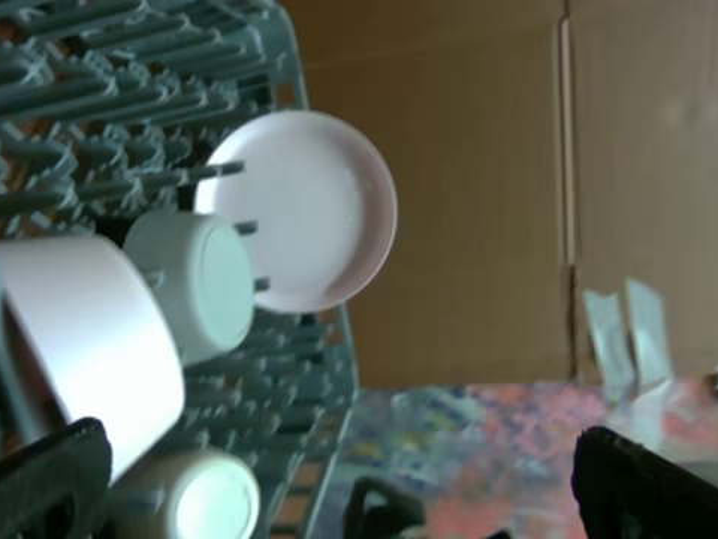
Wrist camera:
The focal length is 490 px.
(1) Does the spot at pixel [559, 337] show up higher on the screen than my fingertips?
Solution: Yes.
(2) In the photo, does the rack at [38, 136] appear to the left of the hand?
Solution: Yes.
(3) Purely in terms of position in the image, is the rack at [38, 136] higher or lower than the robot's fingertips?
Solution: Higher.
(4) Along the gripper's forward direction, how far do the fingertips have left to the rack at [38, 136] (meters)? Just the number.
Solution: 0.231
